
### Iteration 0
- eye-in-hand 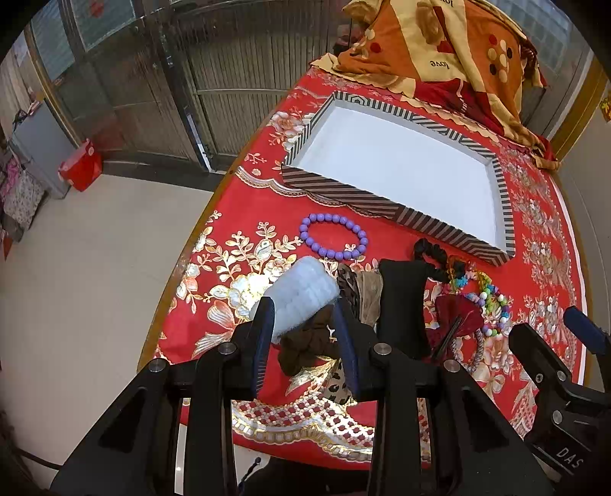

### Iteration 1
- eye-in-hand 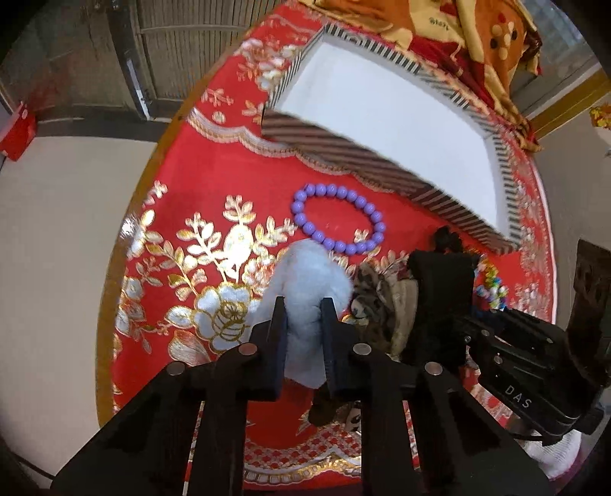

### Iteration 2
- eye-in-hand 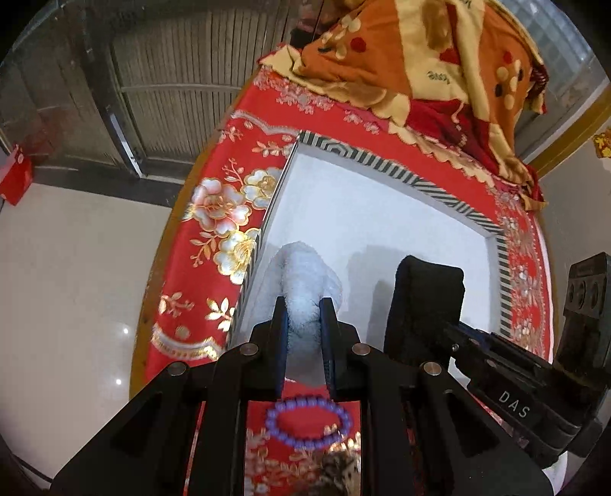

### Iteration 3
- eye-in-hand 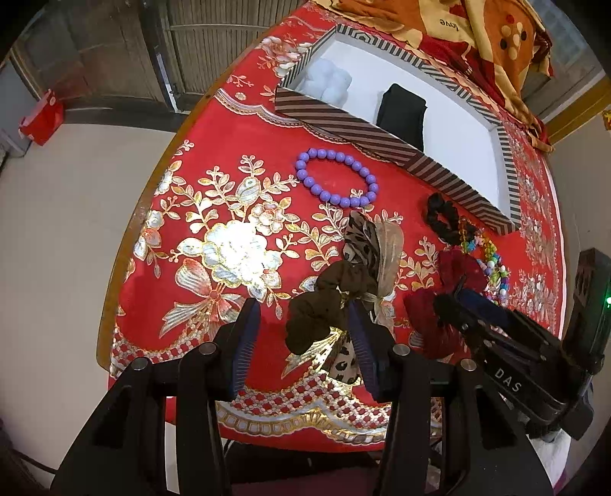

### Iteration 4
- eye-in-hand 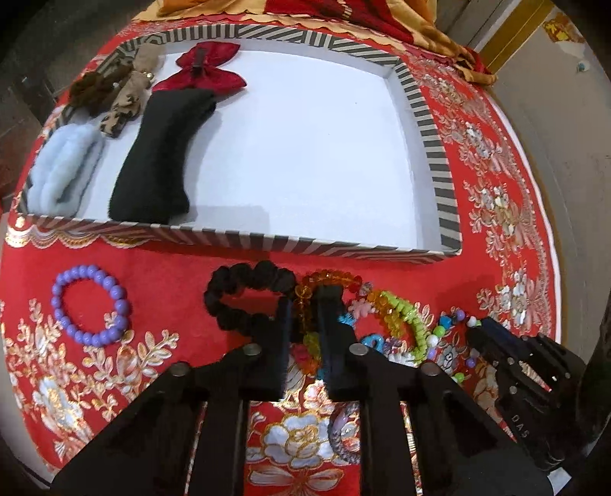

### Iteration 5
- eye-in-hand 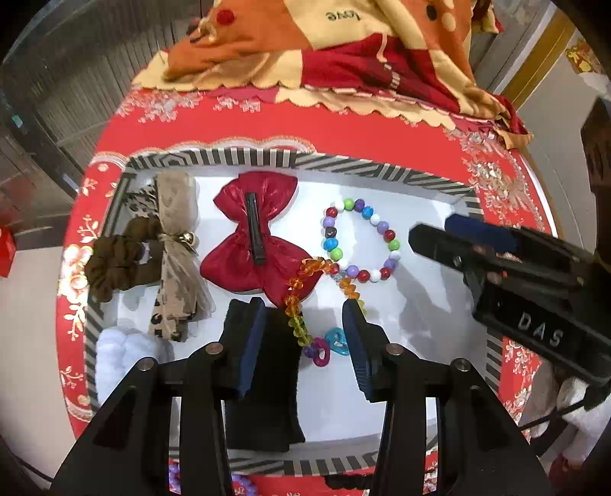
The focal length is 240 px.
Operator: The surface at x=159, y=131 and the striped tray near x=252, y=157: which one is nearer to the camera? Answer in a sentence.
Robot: Looking at the surface at x=159, y=131 and the striped tray near x=252, y=157, the camera sits closer to the striped tray near x=252, y=157.
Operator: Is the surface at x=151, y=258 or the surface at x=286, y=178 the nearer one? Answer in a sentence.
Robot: Looking at the surface at x=151, y=258 and the surface at x=286, y=178, what sits nearer the lens is the surface at x=151, y=258.
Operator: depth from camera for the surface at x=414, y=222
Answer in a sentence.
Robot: The depth of the surface at x=414, y=222 is 203 mm.
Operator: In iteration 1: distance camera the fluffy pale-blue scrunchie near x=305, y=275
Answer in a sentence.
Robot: Along the camera's viewing axis, the fluffy pale-blue scrunchie near x=305, y=275 is 125 mm out.
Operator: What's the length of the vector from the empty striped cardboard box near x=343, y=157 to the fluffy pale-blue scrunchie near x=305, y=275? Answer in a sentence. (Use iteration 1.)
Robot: Measured in 3D, the distance from the empty striped cardboard box near x=343, y=157 to the fluffy pale-blue scrunchie near x=305, y=275 is 110 mm.
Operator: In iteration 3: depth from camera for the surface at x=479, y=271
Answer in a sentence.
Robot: The distance between the lens and the surface at x=479, y=271 is 192 mm.
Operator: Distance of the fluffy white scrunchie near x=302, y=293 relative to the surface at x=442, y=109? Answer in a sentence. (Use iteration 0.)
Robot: In the real scene, the surface at x=442, y=109 and the fluffy white scrunchie near x=302, y=293 are separated by 540 mm, point to point.
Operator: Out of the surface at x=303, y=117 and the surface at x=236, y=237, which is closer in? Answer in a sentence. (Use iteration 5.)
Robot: Comparing how far the surface at x=303, y=117 and the surface at x=236, y=237 are from the camera, the nearer is the surface at x=236, y=237.
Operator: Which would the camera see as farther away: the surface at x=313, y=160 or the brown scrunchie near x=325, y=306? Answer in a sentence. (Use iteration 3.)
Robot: Comparing how far the surface at x=313, y=160 and the brown scrunchie near x=325, y=306 are from the camera, the farther is the surface at x=313, y=160.
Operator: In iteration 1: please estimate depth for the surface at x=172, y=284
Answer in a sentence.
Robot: In camera coordinates, the surface at x=172, y=284 has a depth of 143 mm.
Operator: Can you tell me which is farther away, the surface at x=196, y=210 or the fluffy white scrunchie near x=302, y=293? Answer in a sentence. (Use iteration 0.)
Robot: Comparing the fluffy white scrunchie near x=302, y=293 and the surface at x=196, y=210, the more distant object is the surface at x=196, y=210.
